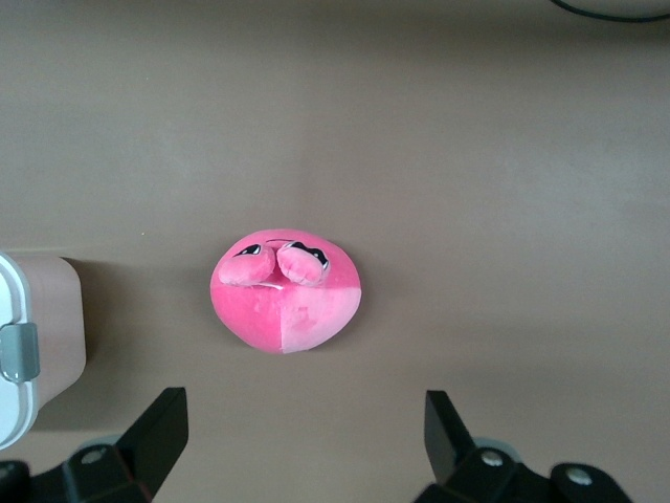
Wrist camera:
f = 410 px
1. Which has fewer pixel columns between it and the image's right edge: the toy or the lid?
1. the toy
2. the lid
1
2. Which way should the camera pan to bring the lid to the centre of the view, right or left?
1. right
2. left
2
